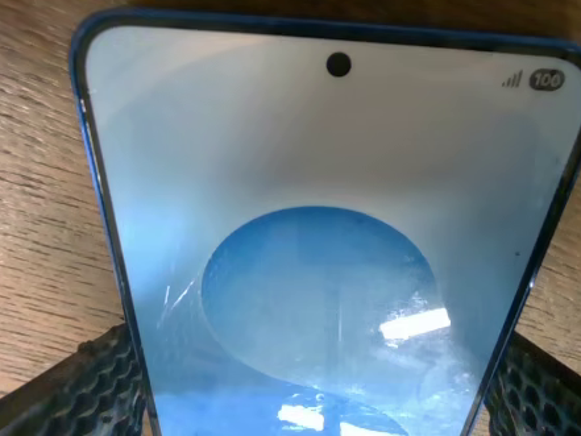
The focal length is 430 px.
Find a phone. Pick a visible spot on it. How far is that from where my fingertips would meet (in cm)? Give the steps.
Where the fingertips would meet: pixel (320, 351), depth ≈ 9.5 cm
Phone: pixel (333, 160), depth ≈ 6.3 cm
Forward = object depth − fingertip depth = 6.3 − 9.5 = -3.2 cm
Right of the fingertips ≈ 0.2 cm
Down from the fingertips ≈ -4.0 cm
Distance = √(forward² + right² + down²) = √((-3.2)² + 0.2² + (-4.0)²) = 5.1 cm
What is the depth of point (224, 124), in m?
0.061
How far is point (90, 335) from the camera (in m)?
0.099
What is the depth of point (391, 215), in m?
0.068
